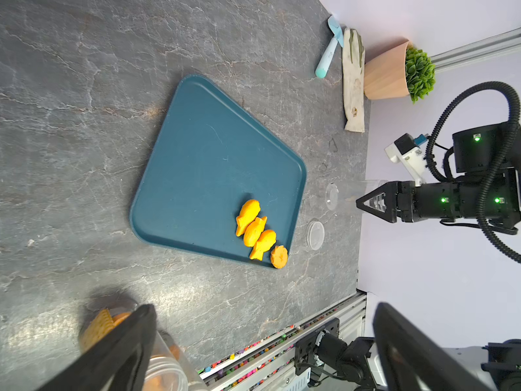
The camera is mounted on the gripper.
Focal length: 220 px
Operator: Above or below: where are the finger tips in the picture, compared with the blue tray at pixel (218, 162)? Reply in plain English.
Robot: The finger tips appear below the blue tray at pixel (218, 162) in the picture.
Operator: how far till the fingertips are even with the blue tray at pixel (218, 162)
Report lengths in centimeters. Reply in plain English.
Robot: About 25 centimeters, forward only.
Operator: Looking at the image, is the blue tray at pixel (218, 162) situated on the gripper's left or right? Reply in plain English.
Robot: Going by the photo, left.
